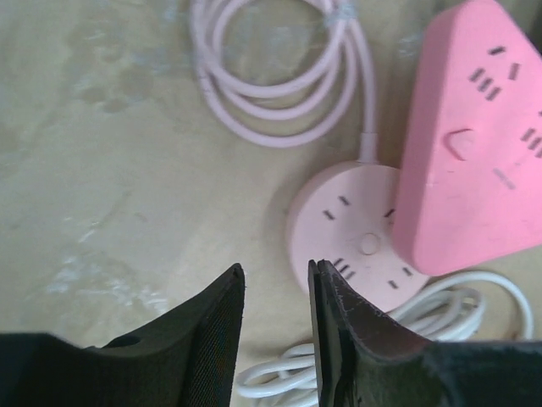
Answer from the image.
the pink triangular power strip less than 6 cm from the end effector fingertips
no

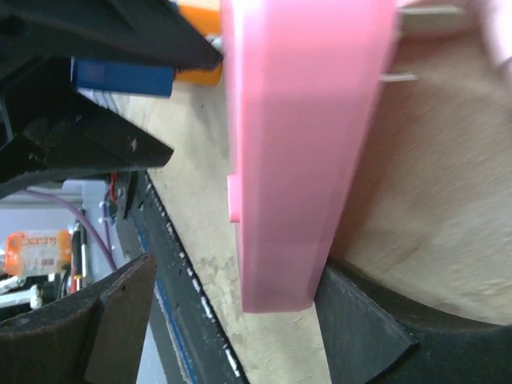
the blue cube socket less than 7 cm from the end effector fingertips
no

